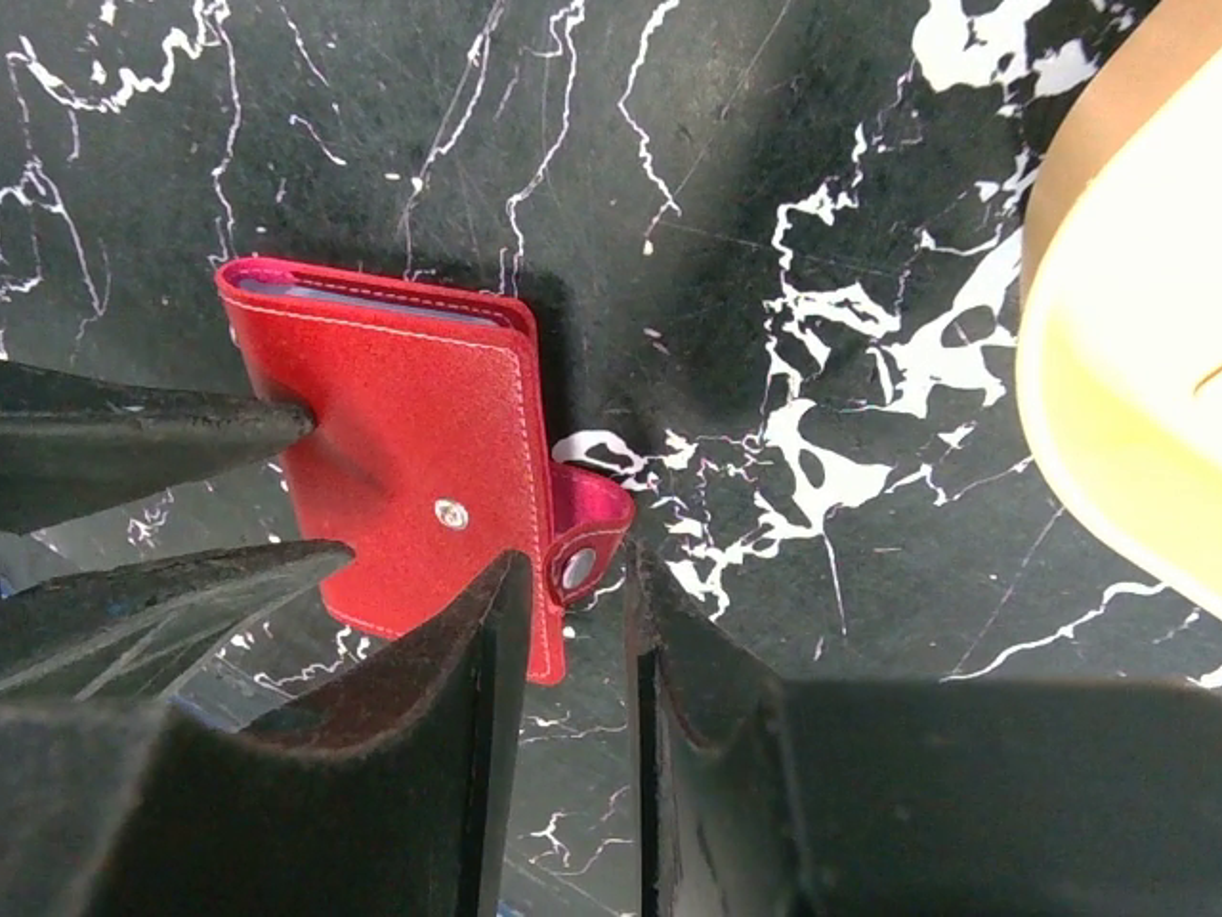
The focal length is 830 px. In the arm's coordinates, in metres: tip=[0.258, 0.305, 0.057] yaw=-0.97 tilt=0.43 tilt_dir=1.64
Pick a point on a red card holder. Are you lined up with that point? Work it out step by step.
Red card holder: at (426, 476)
Spot straight below the gripper: (648, 436)
Error right in the picture ≈ -0.047 m
Error up in the picture ≈ -0.012 m
Picture right, in the arm's axes = (cos(yaw), sin(yaw)) = (cos(-0.97), sin(-0.97)) = (0.565, -0.825)
Picture up, in the arm's axes = (-sin(yaw), cos(yaw)) = (0.825, 0.565)
Move = error right × picture right + error up × picture up = -0.047 × (0.565, -0.825) + (-0.012) × (0.825, 0.565) = (-0.036, 0.032) m
Target = tip + move = (0.258, 0.305) + (-0.036, 0.032) = (0.222, 0.337) m
Distance to move = √((-0.036)² + 0.032²) = 0.048 m
Lined up (within 0.02 m)? 0.048 ≥ 0.02, so no
